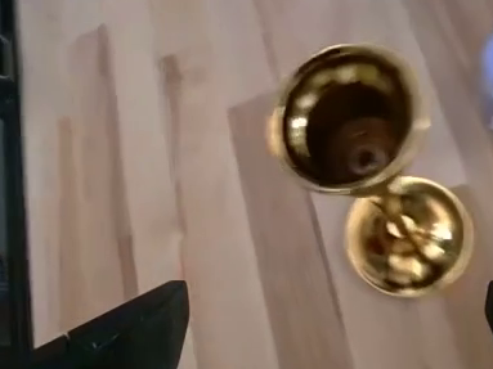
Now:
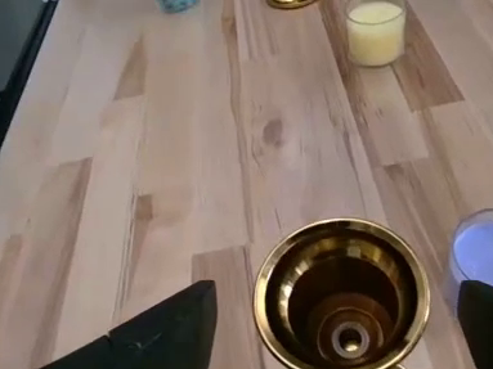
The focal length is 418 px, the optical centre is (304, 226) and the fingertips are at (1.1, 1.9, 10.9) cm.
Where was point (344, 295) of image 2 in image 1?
[356, 121]
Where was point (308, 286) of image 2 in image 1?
[322, 118]
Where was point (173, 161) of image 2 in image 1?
[186, 12]
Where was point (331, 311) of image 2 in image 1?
[347, 138]
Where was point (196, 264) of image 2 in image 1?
[232, 118]
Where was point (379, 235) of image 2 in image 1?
[370, 55]
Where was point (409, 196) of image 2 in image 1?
[441, 3]
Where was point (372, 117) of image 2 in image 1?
out of view
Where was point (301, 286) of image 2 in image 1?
[316, 119]
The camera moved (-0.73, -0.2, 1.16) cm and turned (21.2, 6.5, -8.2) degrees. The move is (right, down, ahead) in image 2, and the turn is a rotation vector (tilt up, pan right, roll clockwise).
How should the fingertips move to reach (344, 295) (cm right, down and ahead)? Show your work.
In image 1: (356, 121)
Lens distortion: small
Corrected for the turn = (356, 121) rotated by (-21.2, -6.5, 8.2) degrees = (310, 283)
Parallax in x = 310 - 344 = -34 px
Pixels from centre = 310 - 304 = 6 px
Depth = (focal length * move right - pixels from centre * move ahead) / parallax = (418 * (-0.73) - 6 * 1.16) / (-34) = (-305.14 - 6.96) / (-34) = -312.1 / (-34) = 9.2 cm
Right of the camera = (x - centre x) * depth / focal length = (344 - 304) * 9.2 / 418 = 0.9 cm
Down from the camera = (y - centre y) * depth / focal length = (295 - 226) * 9.2 / 418 = 1.5 cm
From the fingertips = (right, down, depth) - fingertips = (0.9, 1.5, 9.2) - (1.1, 1.9, 10.9) = (-0.2, -0.4, -1.7) cm
Between the fingers? yes
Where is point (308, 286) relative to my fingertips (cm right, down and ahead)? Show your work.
In image 1: (322, 118)
Lens distortion: small
Corrected for the turn = (322, 118) rotated by (-21.2, -6.5, 8.2) degrees = (278, 275)
Parallax in x = 278 - 308 = -30 px
Pixels from centre = 278 - 304 = -26 px
Depth = (focal length * move right - pixels from centre * move ahead) / parallax = (418 * (-0.73) - (-26) * 1.16) / (-30) = (-305.14 - (-30.16)) / (-30) = -274.98 / (-30) = 9.2 cm
Right of the camera = (x - centre x) * depth / focal length = (308 - 304) * 9.2 / 418 = 0.1 cm
Down from the camera = (y - centre y) * depth / focal length = (286 - 226) * 9.2 / 418 = 1.3 cm
From the fingertips = (right, down, depth) - fingertips = (0.1, 1.3, 9.2) - (1.1, 1.9, 10.9) = (-1.0, -0.6, -1.7) cm
Between the fingers? maybe
